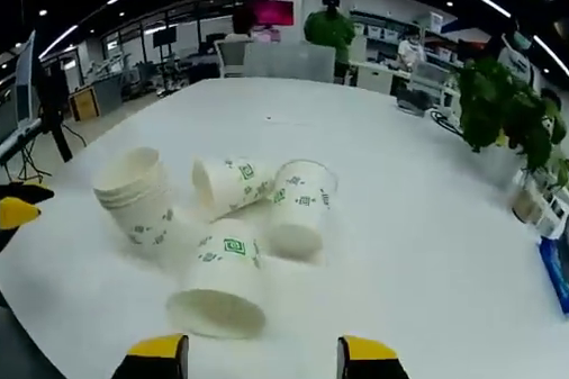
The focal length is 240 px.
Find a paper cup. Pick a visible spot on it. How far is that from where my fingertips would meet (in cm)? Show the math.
Where the fingertips would meet: at (280, 320), depth ≈ 12.8 cm
Paper cup: at (228, 185), depth ≈ 25.0 cm
Forward = object depth − fingertip depth = 25.0 − 12.8 = 12.2 cm
Right of the fingertips ≈ -4.6 cm
Down from the fingertips ≈ -9.8 cm
Distance = √(forward² + right² + down²) = √(12.2² + (-4.6)² + (-9.8)²) = 16.3 cm
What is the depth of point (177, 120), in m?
0.572
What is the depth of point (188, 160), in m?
0.399
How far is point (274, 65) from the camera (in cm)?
94.4
